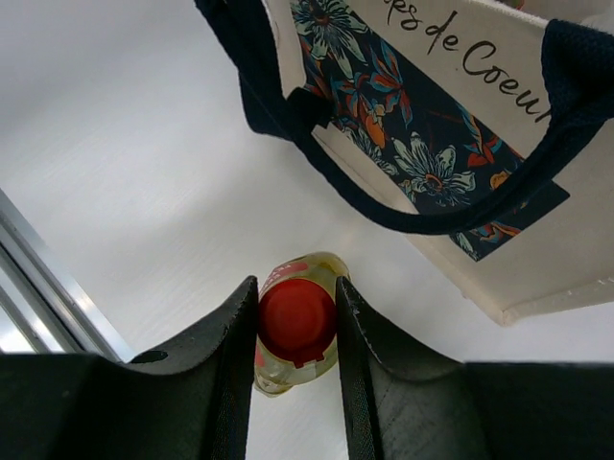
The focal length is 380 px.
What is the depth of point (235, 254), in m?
0.337
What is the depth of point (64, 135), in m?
0.371
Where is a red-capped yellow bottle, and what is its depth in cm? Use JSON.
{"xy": [297, 310], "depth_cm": 13.0}
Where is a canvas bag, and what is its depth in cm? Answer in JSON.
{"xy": [448, 112], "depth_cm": 21.0}
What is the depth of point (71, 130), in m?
0.372
